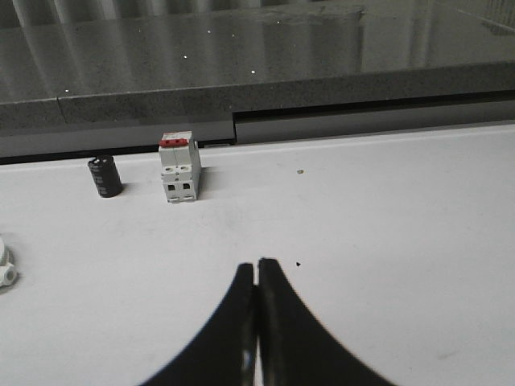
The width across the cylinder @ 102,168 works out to 1.1 in.
